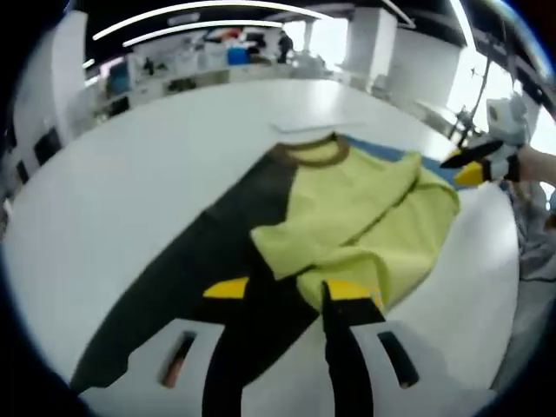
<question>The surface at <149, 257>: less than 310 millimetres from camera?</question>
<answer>yes</answer>
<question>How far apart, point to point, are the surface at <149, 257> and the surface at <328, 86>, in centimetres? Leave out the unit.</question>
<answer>96.8</answer>
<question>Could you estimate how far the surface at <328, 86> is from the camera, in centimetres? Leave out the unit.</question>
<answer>77.3</answer>
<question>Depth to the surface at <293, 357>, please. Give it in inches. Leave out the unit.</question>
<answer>3.9</answer>
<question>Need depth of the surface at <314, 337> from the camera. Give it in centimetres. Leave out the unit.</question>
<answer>11.1</answer>
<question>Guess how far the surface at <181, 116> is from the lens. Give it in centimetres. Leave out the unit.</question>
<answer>38.1</answer>
